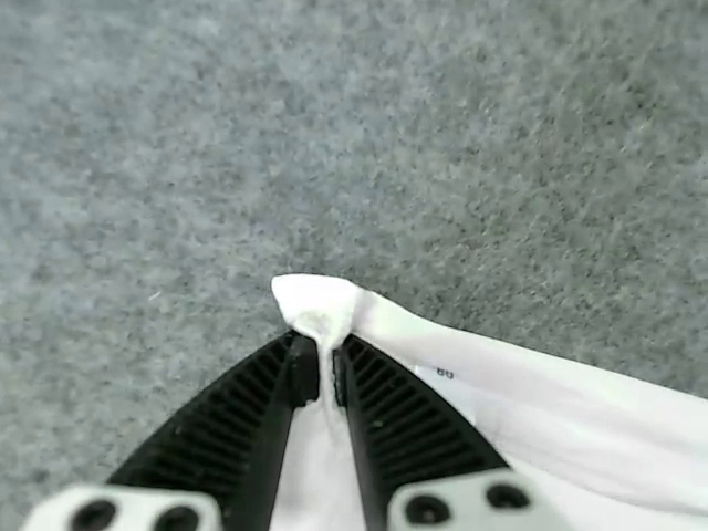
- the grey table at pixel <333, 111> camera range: 110 mm
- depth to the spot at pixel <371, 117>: 111 mm
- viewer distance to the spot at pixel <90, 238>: 110 mm
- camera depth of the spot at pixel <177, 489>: 76 mm
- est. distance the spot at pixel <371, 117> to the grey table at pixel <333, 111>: 8 mm
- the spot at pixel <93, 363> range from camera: 117 mm
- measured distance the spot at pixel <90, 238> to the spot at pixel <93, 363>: 29 mm
